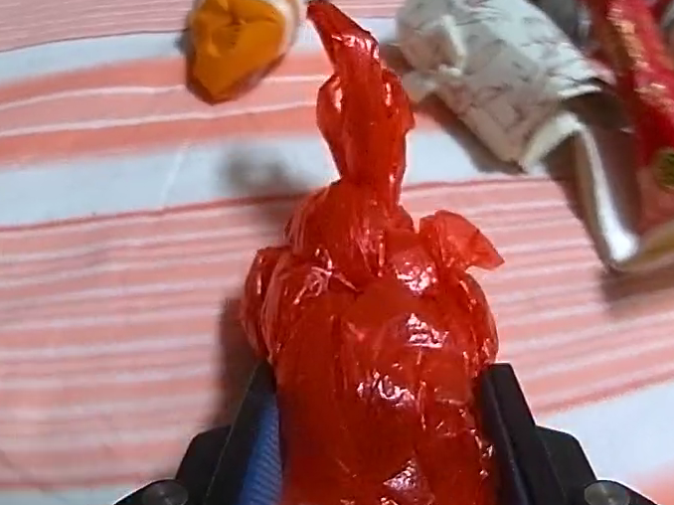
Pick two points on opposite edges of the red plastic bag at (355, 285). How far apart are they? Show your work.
Real span ≈ 5.1 cm
Opposite edges: (244, 286), (478, 285)
Span in pixels = √((478 - 244)² + (286 - 285)²) = 234 px
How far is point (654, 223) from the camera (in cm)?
18.4
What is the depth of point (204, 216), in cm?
18.4
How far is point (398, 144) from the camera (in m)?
0.143
